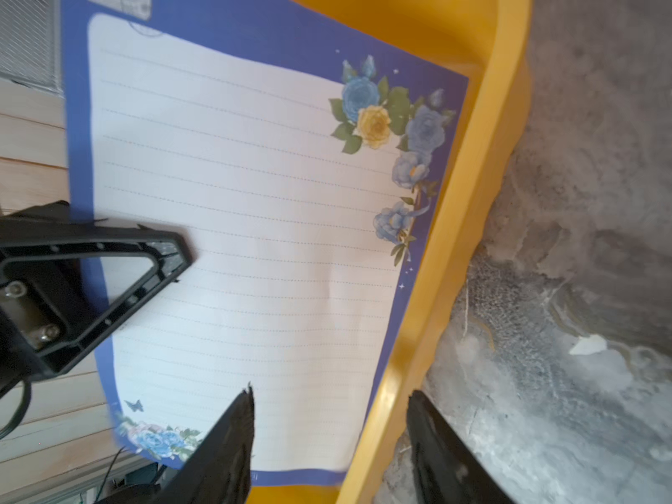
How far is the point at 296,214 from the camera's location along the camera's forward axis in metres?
0.126

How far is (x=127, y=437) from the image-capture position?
0.628ft

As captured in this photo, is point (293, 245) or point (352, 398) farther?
point (352, 398)

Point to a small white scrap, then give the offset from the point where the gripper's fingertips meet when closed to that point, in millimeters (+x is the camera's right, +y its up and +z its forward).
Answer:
(589, 345), offset (103, 14, 20)

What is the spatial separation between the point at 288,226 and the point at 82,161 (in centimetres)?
9.6

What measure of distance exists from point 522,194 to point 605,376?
0.076m

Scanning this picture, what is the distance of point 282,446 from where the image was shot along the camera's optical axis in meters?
0.190

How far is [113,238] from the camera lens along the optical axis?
0.130 meters

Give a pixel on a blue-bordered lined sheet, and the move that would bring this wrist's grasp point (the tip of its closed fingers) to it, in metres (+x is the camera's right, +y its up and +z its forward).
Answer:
[250, 219], offset (-0.038, 0.063, 0.031)

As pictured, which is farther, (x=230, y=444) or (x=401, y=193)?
(x=401, y=193)

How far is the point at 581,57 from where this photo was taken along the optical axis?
0.385 feet

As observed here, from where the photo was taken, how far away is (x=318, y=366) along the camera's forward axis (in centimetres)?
17.0

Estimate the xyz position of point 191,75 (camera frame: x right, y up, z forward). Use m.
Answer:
(-0.054, 0.061, 0.103)

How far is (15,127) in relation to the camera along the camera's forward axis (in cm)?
34.6

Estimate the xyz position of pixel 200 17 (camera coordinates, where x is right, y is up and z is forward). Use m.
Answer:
(-0.048, 0.077, 0.097)

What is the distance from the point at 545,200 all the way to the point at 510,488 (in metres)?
0.126

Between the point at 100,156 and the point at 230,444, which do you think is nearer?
the point at 230,444

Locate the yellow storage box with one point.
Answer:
(460, 219)

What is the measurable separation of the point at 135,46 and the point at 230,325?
123 mm

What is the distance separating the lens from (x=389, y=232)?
132mm
